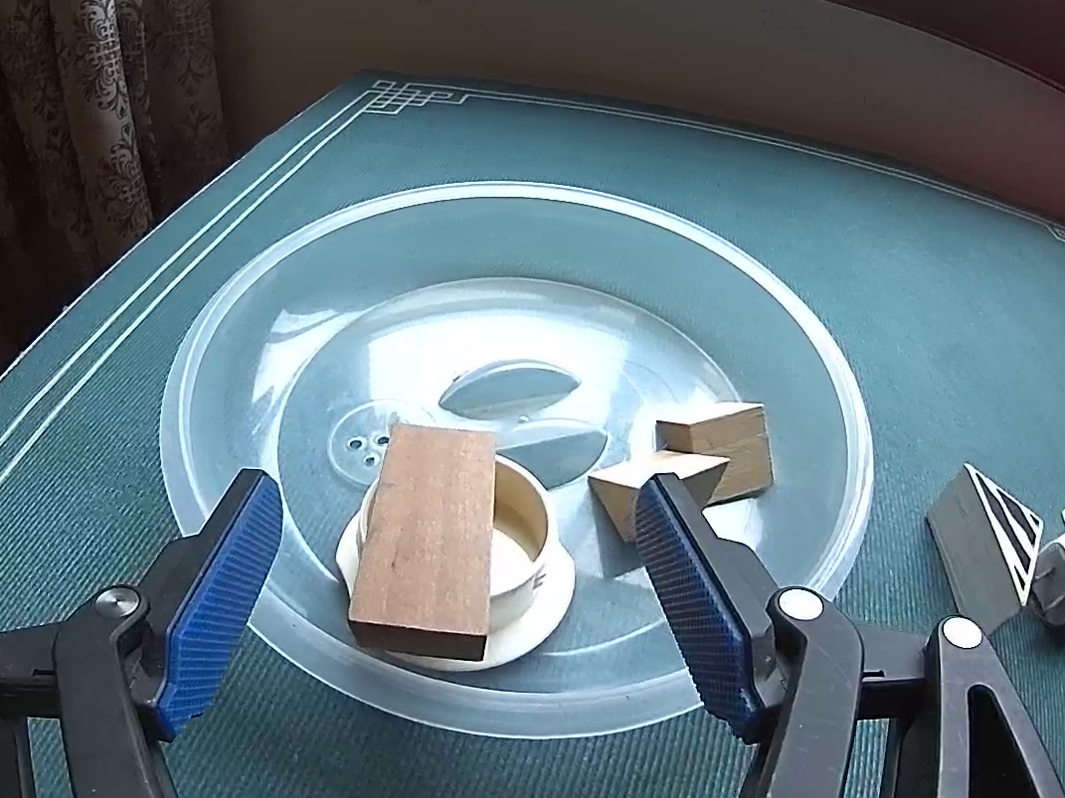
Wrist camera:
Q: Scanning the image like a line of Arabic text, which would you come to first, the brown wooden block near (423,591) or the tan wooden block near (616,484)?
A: The tan wooden block
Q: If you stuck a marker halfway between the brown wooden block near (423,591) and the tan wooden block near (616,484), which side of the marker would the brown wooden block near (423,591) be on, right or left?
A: Left
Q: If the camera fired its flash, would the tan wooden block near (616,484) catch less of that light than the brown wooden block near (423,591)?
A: Yes
